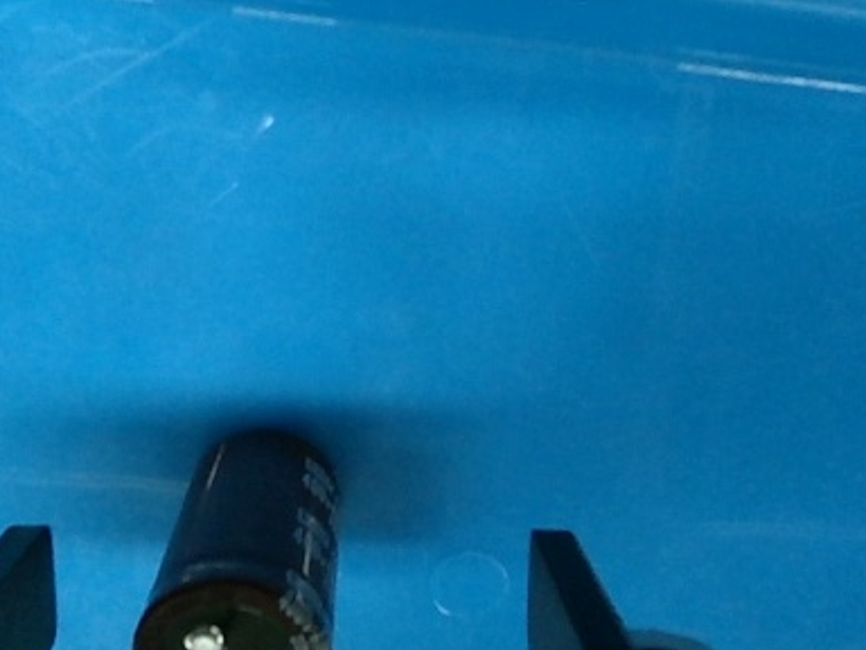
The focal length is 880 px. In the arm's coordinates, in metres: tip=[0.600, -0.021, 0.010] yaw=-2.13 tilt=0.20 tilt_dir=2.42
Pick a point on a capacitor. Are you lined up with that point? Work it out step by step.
Capacitor: at (242, 587)
Where the gripper would land: (290, 586)
Error right in the picture ≈ -0.004 m
Error up in the picture ≈ 0.025 m
Picture right, in the arm's axes = (cos(yaw), sin(yaw)) = (cos(-2.13), sin(-2.13)) = (-0.531, -0.848)
Picture up, in the arm's axes = (-sin(yaw), cos(yaw)) = (0.848, -0.531)
Move = error right × picture right + error up × picture up = -0.004 × (-0.531, -0.848) + 0.025 × (0.848, -0.531) = (0.023, -0.010) m
Target = tip + move = (0.600, -0.021) + (0.023, -0.010) = (0.623, -0.031) m
Distance to move = √(0.023² + (-0.010)²) = 0.025 m
Lined up (within 0.02 m)? 0.025 ≥ 0.02, so no
